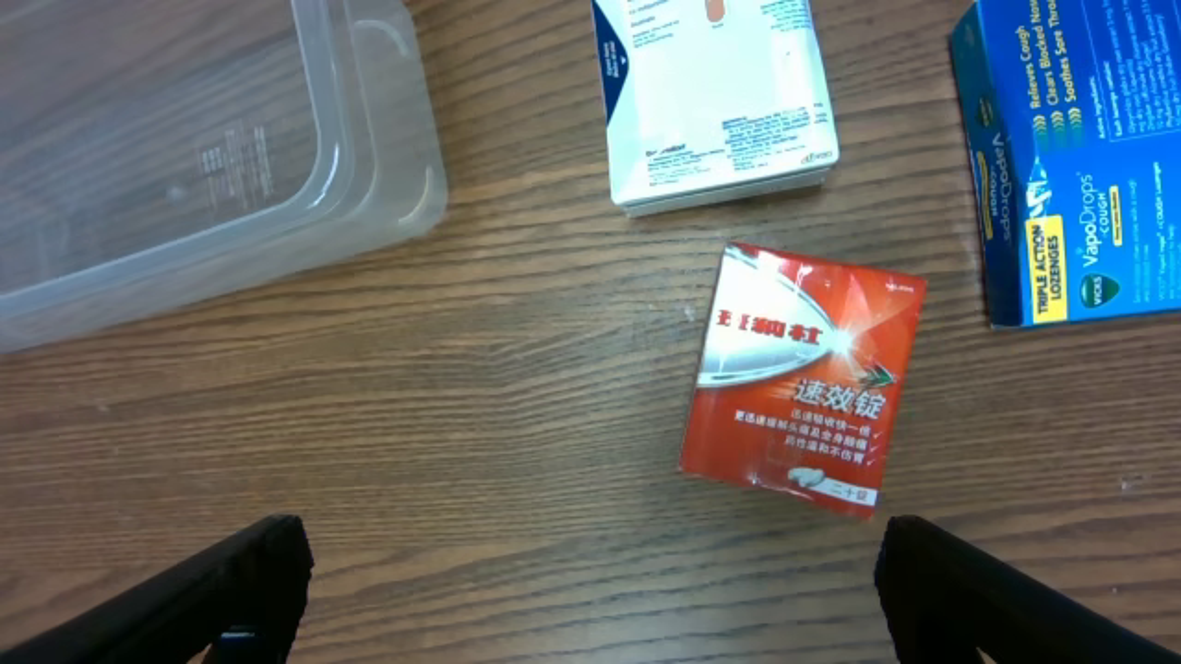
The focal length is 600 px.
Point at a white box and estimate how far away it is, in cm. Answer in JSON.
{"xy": [716, 93], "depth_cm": 21.1}
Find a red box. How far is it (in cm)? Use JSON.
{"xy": [796, 377], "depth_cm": 21.1}
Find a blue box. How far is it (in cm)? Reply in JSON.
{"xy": [1082, 157], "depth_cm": 18.8}
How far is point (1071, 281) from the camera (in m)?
0.19
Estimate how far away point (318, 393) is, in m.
0.29
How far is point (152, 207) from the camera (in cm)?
31.7
